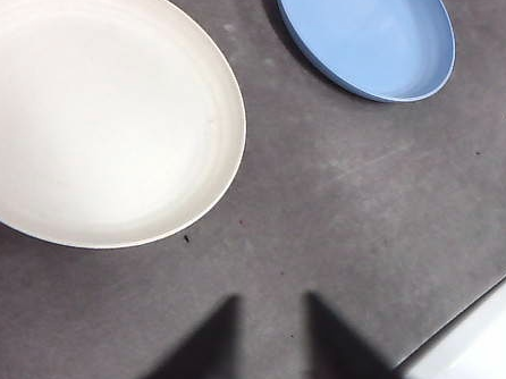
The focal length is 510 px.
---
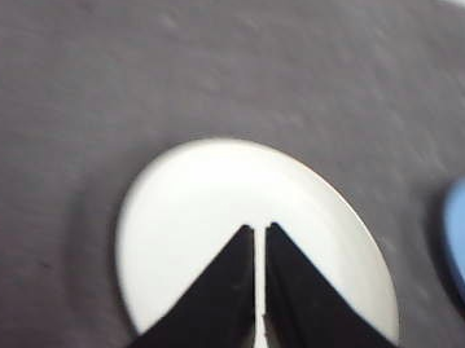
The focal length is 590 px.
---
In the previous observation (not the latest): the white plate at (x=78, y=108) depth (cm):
34.7
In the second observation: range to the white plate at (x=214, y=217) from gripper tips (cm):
30.3
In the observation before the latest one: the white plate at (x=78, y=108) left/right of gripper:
left
